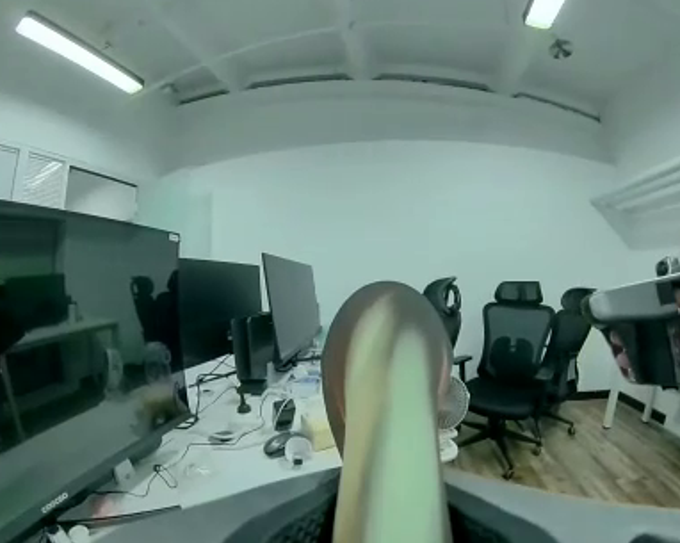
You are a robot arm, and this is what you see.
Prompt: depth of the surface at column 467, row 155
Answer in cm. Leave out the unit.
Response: 241.1

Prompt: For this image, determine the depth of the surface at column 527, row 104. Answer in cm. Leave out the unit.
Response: 238.7

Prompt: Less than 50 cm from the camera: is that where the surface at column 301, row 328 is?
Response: No

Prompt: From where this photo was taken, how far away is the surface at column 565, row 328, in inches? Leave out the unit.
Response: 55.1

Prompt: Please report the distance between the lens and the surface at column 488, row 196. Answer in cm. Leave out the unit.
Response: 231.9

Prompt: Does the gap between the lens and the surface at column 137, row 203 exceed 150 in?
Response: No

